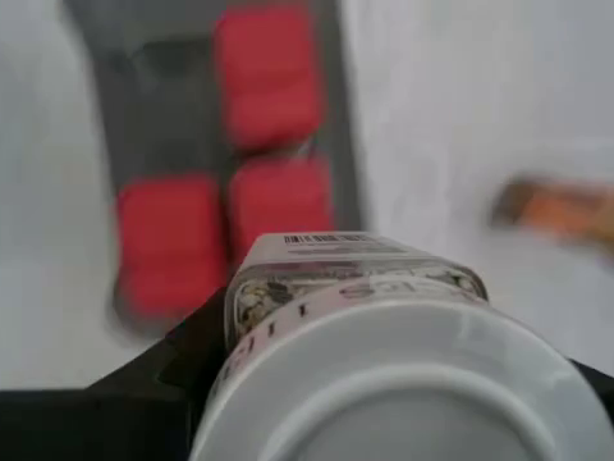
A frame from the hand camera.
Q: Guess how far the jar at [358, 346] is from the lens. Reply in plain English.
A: In camera coordinates, the jar at [358, 346] has a depth of 5.7 cm.
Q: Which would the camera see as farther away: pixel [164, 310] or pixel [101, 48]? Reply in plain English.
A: From the camera's viewpoint, the farther of pixel [164, 310] and pixel [101, 48] is pixel [101, 48].
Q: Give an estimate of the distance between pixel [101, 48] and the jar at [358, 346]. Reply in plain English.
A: Pixel [101, 48] and the jar at [358, 346] are 29.8 cm apart.
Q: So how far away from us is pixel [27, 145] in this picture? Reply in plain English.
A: Along the camera's viewing axis, pixel [27, 145] is 27.0 cm out.
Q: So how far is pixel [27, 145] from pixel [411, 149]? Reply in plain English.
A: The direct distance between pixel [27, 145] and pixel [411, 149] works out to 27.0 cm.
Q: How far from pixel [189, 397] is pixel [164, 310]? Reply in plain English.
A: The straight-line distance between pixel [164, 310] and pixel [189, 397] is 15.4 cm.
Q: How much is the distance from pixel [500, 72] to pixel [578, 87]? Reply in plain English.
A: Measured in 3D, the distance from pixel [500, 72] to pixel [578, 87] is 6.8 cm.
